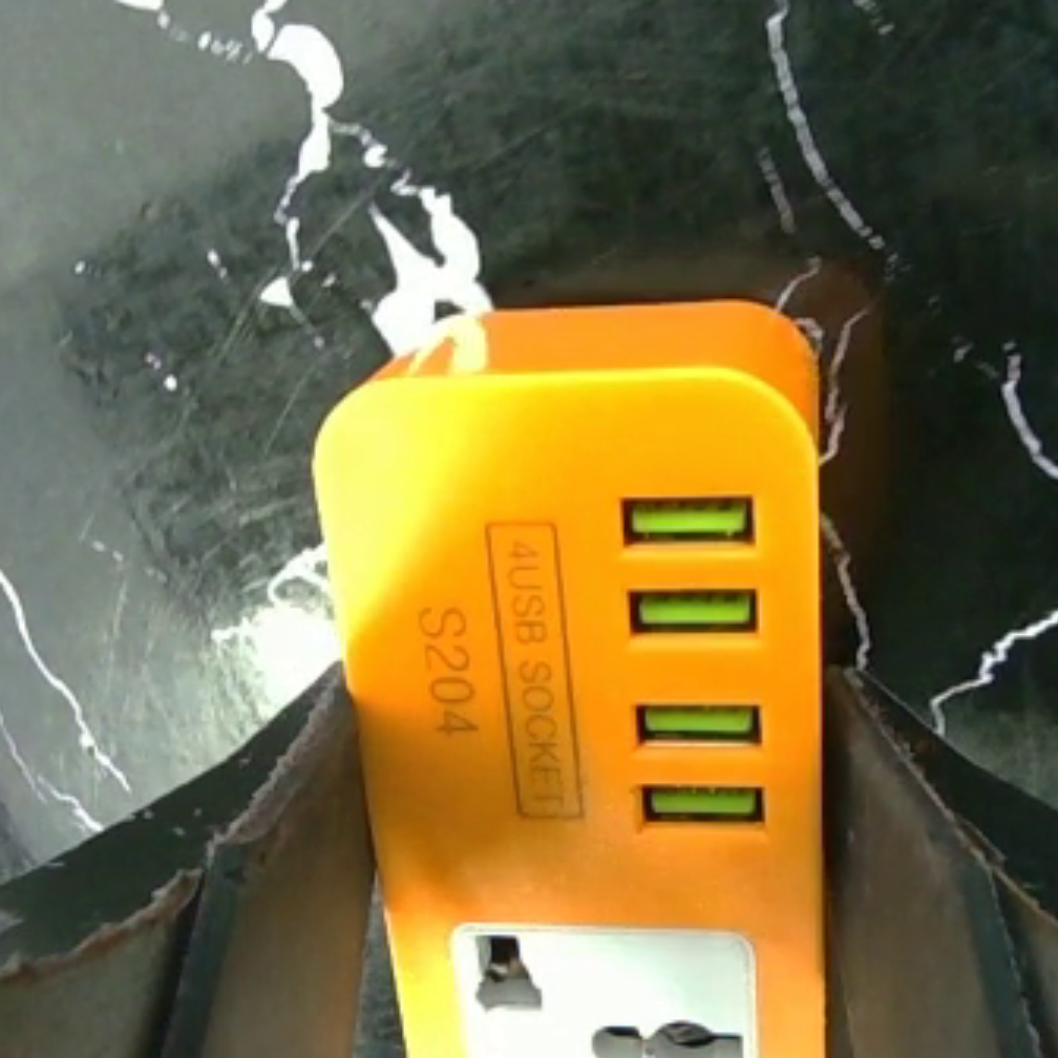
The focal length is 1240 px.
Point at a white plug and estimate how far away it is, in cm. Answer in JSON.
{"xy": [609, 1037], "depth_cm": 14.1}
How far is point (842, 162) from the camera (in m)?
0.13
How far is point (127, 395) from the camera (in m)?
0.17
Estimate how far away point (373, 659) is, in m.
0.12
